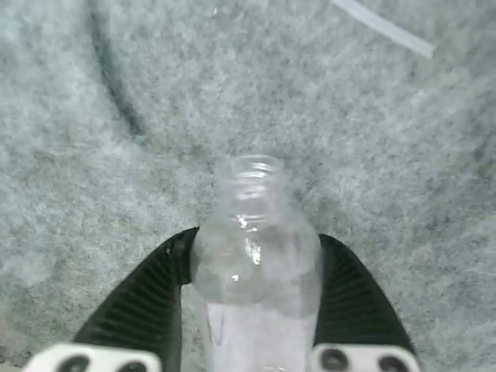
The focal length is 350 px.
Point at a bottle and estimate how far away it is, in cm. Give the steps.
Position in the image: (257, 251)
Edges: (191, 263), (322, 263)
Size in pixels = 322 − 191 = 131 px
Actual size ≈ 4.4 cm
Depth = focal length × actual size / size in pixels = 350 × 4.4 / 131 = 11.8 cm
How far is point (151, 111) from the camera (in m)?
0.12
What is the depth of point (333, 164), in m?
0.12
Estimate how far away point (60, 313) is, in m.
0.16
